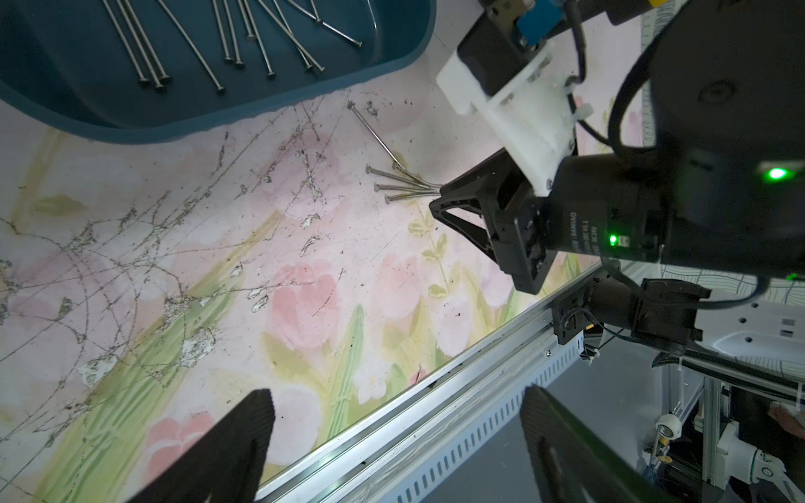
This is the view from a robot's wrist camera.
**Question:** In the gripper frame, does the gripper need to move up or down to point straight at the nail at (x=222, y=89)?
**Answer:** up

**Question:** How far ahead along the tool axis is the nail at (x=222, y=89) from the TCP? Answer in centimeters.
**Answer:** 15.8

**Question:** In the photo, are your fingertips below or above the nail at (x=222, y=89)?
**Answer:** below

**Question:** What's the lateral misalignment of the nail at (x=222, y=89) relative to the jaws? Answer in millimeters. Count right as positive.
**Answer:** -121

